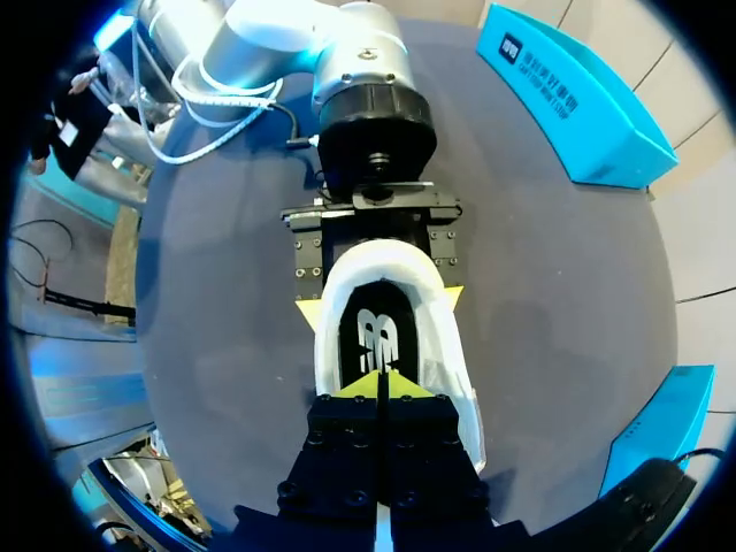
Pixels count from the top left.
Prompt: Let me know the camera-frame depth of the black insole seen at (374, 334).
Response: 16.2 centimeters

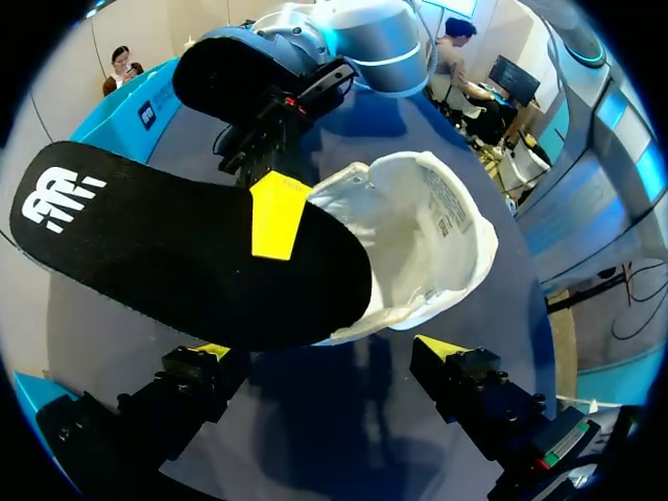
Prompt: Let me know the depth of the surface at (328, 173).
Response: 28.0 centimeters

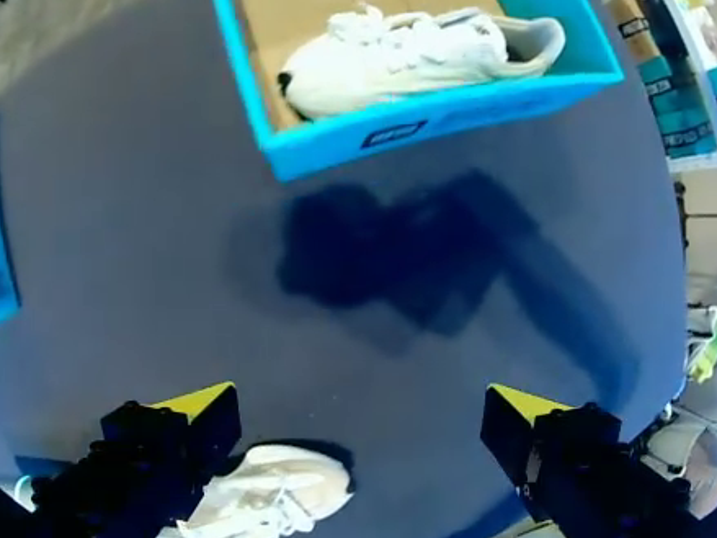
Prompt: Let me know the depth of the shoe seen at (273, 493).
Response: 29.4 centimeters

